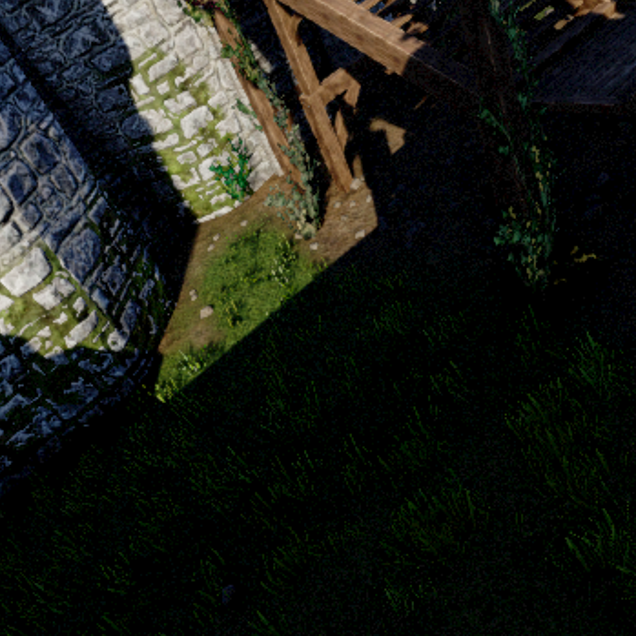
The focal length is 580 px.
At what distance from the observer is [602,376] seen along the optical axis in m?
7.33

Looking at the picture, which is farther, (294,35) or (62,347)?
(294,35)

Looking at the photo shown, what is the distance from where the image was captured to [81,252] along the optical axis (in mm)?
11157

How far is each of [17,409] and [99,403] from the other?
5.34 ft

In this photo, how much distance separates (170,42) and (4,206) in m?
6.89

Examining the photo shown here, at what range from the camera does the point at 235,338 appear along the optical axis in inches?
476

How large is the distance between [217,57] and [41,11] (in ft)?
14.3

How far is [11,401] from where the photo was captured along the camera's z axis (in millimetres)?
10623

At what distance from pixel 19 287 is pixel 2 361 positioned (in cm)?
148

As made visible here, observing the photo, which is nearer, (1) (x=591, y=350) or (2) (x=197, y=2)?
(1) (x=591, y=350)

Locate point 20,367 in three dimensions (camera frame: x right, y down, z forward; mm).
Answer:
(-5703, 939, 10526)

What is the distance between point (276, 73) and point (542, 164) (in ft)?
33.3

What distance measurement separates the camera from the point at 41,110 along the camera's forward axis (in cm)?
1093

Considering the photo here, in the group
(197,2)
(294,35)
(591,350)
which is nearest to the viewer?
(591,350)

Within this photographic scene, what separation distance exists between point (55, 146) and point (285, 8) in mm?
5518

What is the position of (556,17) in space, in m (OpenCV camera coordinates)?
(4.00, -5.14, 10.68)

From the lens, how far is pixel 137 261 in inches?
508

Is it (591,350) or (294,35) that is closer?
(591,350)

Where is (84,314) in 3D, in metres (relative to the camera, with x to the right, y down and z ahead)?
(-4.63, -0.07, 11.04)

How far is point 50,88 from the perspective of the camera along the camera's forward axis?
1467 cm

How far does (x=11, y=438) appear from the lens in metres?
10.9

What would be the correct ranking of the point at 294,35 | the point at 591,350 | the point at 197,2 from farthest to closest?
the point at 294,35, the point at 197,2, the point at 591,350

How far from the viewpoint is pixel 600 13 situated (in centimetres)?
1033
